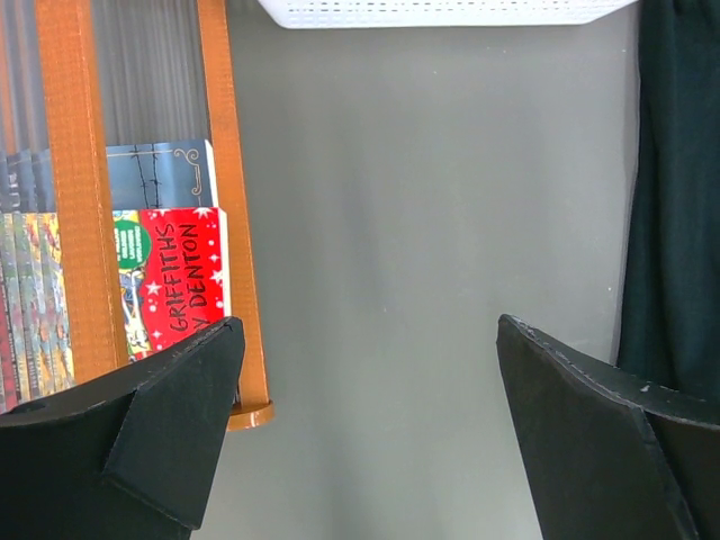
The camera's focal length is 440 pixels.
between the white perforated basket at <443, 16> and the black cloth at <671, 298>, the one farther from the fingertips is the black cloth.
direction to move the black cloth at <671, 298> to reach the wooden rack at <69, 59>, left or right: left
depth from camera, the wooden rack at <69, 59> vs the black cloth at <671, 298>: closer
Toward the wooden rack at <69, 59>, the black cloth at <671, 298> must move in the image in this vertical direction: up.
